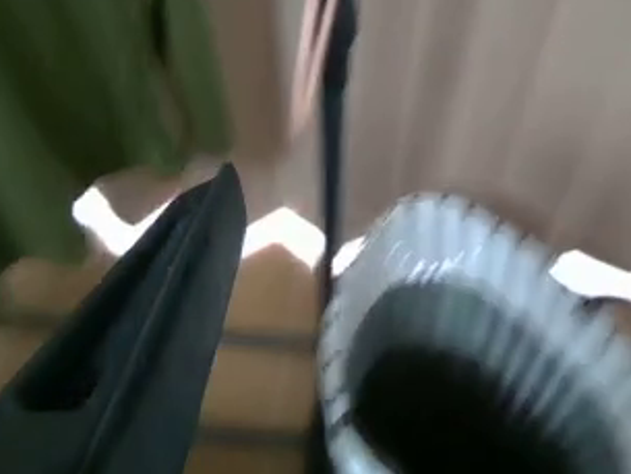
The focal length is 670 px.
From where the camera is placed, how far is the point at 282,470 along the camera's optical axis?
103.9 centimetres

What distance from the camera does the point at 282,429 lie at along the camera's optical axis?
1.067 m

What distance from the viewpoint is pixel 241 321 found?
1.149 m

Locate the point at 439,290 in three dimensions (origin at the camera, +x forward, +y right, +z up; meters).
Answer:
(0.951, 0.177, -0.076)

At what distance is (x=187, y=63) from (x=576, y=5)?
1.476 ft

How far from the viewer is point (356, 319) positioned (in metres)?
0.865

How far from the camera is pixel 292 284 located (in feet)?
3.844

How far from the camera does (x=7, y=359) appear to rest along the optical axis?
3.704 ft

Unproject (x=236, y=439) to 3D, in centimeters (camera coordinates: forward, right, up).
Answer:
(106.2, -11.3, -30.5)

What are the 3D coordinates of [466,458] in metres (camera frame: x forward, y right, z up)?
(0.992, 0.225, -0.331)

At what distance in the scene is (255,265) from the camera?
3.922 ft

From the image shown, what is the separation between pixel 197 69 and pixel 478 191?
0.538 metres

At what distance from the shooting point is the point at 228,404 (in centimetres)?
108.6

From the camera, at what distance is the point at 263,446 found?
3.465 feet
